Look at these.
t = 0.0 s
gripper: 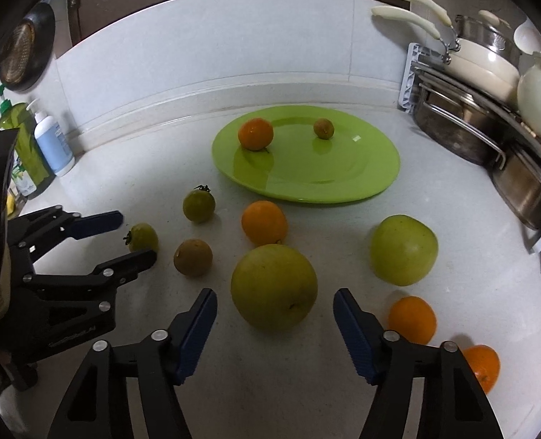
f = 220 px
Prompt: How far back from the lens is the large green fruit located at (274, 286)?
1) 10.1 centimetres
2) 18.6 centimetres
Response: 1

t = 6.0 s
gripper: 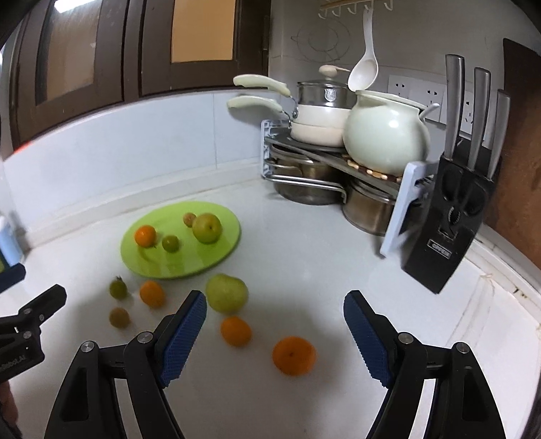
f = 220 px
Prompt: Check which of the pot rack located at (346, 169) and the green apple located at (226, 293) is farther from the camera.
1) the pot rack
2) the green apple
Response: 1

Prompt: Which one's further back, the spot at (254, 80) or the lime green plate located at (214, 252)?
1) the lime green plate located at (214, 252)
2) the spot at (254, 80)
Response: 2

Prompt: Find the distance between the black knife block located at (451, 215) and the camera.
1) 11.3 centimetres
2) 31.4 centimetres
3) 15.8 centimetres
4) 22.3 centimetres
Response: 4

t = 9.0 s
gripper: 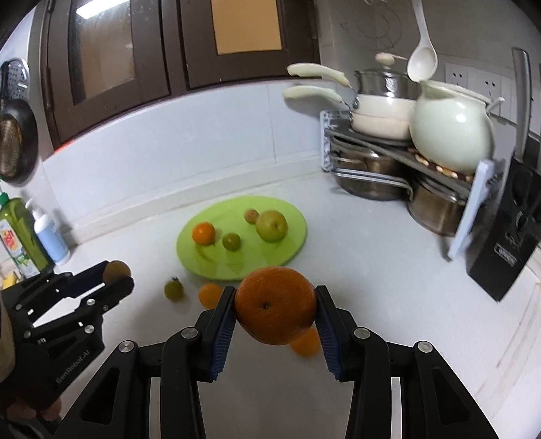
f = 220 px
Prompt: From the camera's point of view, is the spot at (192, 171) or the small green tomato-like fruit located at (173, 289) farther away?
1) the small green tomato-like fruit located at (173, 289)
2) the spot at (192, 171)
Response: 2

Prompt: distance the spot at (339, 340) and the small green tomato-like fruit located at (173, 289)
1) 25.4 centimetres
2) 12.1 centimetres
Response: 1

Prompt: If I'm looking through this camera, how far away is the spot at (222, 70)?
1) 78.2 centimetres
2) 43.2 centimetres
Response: 2

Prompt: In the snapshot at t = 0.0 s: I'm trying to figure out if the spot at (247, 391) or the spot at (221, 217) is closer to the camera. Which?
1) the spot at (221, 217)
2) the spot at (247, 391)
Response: 2

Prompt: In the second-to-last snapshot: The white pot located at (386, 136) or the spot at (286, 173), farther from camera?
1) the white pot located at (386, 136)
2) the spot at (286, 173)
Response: 2

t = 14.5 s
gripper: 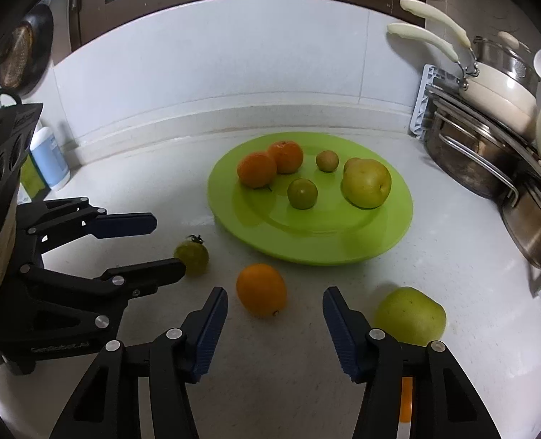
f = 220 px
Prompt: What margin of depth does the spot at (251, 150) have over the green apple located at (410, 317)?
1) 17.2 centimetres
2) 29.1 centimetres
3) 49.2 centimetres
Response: 1

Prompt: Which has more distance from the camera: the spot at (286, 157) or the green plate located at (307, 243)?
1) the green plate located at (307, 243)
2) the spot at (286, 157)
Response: 2

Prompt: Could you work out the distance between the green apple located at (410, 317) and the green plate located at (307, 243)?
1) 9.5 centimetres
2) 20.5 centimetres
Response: 1

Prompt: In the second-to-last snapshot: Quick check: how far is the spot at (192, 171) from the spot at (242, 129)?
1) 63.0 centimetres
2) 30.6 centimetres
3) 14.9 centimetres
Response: 3

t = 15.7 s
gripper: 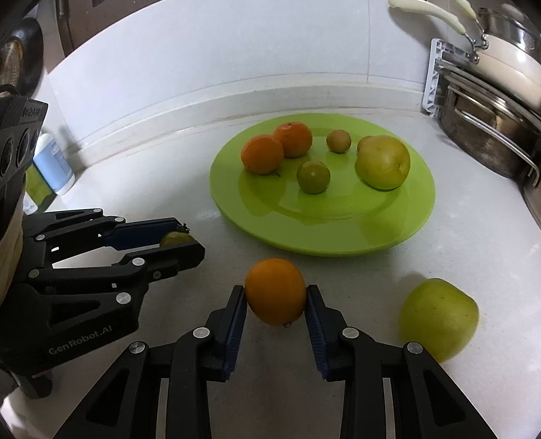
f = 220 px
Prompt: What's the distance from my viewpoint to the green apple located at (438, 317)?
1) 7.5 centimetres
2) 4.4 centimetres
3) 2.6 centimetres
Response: 1

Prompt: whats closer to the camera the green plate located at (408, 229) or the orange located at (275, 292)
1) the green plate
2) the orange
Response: 2

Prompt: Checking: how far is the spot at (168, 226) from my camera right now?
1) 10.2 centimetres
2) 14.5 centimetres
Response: 2

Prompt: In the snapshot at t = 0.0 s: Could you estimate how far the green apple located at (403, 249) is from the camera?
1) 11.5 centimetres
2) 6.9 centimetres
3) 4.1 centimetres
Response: 1

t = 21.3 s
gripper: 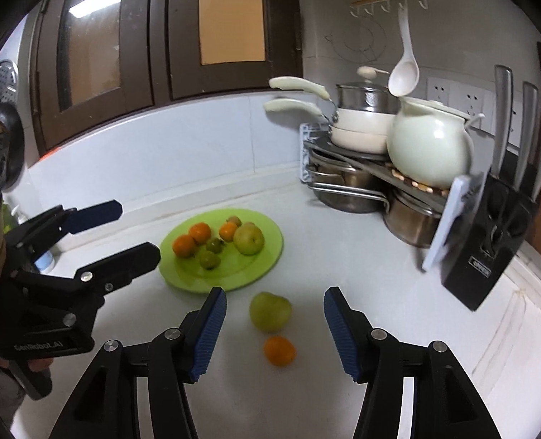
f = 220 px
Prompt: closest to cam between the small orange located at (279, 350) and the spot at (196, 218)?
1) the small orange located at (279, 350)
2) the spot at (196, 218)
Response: 1

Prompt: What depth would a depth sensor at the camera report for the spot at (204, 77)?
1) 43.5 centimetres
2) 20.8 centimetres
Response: 1

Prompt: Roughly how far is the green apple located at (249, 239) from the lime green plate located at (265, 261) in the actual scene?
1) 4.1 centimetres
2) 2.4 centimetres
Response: 1

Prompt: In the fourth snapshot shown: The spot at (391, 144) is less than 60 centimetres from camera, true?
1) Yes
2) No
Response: 1

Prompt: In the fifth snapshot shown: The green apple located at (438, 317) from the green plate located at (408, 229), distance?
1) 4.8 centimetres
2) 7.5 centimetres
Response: 2

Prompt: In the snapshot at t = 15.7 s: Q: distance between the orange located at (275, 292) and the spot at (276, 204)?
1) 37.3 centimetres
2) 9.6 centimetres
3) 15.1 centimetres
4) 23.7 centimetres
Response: 2

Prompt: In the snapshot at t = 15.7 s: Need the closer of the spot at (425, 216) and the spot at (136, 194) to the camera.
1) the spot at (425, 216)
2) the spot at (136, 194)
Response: 1

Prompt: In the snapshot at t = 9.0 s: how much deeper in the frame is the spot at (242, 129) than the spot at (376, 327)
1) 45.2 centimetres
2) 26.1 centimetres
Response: 2

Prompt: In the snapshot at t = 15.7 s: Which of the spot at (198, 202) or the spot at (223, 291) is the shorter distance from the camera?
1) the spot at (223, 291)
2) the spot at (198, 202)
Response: 1

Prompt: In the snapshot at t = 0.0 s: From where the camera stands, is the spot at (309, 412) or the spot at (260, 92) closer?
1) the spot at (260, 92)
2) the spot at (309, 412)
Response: 2

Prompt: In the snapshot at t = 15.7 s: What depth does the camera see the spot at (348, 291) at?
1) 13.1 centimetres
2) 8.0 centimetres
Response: 1

